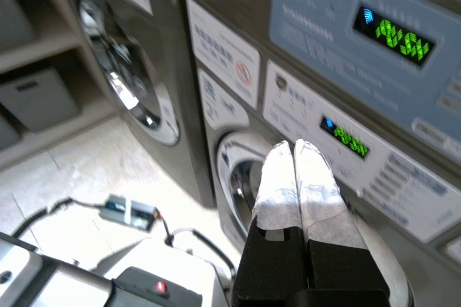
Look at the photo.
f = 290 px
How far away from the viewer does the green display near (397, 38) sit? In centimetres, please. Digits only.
23.1
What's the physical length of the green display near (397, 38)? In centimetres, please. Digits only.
6.6
